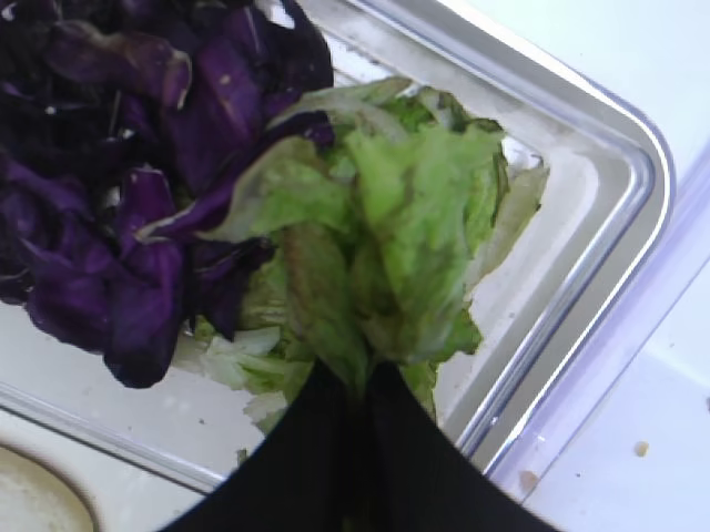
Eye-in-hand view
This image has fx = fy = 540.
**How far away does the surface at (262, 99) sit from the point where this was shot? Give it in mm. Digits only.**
152

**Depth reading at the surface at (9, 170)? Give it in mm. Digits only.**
152

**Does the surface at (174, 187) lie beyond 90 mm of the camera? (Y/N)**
Y

